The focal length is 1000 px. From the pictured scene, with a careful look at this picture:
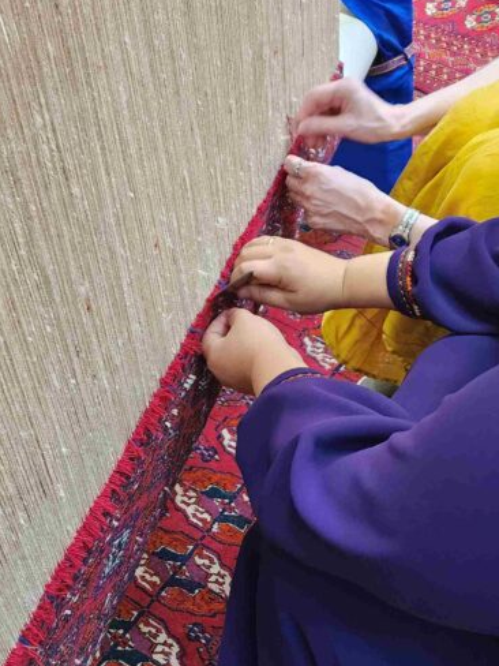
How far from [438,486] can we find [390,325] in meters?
0.62

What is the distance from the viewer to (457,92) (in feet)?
4.97

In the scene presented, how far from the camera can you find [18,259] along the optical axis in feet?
2.00

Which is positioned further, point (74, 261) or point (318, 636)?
point (318, 636)

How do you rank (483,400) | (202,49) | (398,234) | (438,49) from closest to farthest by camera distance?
(483,400)
(202,49)
(398,234)
(438,49)

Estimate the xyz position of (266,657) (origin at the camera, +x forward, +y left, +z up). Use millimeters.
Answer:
(1044, -18, -340)

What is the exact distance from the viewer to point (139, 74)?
0.71 meters

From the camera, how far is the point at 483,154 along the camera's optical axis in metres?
1.22

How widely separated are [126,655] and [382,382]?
0.53 meters

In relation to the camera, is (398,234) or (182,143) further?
(398,234)

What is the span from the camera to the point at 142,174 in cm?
76

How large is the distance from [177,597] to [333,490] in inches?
28.4

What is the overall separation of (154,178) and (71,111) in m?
0.16

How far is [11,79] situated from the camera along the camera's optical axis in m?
0.55

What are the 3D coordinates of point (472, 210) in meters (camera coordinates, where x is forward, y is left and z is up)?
(1.23, -0.27, 0.15)

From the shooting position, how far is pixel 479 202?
1216 mm

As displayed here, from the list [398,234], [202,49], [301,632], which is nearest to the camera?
[202,49]

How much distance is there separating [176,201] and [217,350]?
0.22 metres

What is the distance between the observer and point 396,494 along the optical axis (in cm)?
71

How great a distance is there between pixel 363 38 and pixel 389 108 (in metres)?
0.24

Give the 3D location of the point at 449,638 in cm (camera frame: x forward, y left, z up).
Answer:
(90, -18, -28)

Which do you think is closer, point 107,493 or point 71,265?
point 71,265

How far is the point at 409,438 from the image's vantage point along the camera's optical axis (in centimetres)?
71
